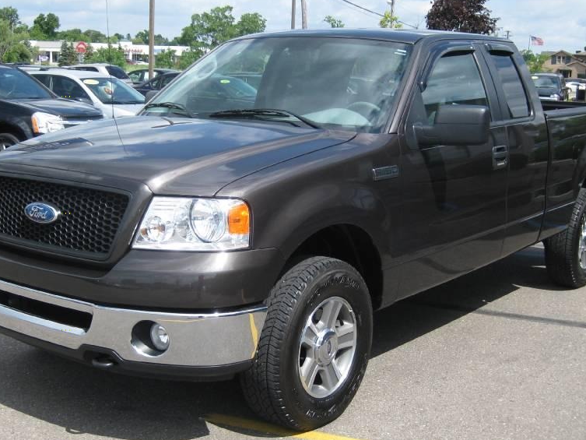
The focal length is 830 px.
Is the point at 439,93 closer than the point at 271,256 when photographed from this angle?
No

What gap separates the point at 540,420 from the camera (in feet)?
13.6

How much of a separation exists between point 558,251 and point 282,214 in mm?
3700

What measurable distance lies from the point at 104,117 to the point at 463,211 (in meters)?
9.82

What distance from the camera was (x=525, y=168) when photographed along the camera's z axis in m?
5.61

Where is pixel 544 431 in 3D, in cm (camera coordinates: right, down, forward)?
(124, 104, 403)

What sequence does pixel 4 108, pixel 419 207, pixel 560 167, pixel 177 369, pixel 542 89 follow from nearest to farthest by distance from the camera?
pixel 177 369 < pixel 419 207 < pixel 560 167 < pixel 4 108 < pixel 542 89

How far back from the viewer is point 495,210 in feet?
17.3

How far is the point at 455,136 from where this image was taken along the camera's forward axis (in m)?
4.48

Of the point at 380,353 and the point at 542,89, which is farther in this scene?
the point at 542,89

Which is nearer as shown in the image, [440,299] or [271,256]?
[271,256]

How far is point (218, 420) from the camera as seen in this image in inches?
159

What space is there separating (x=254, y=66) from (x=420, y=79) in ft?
3.50

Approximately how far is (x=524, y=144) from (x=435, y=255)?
133 cm

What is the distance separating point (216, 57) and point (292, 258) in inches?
84.1

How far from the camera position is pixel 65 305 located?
11.7 ft

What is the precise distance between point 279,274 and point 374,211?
2.38 ft

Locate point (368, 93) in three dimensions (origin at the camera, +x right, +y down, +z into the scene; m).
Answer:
(0.42, -0.70, 4.62)

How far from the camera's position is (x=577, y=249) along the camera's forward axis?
666 centimetres

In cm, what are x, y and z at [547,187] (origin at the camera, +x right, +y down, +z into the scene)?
(185, -24, 599)

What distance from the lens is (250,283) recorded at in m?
3.50

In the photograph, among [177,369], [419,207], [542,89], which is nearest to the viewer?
[177,369]

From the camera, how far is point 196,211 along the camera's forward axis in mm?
3496
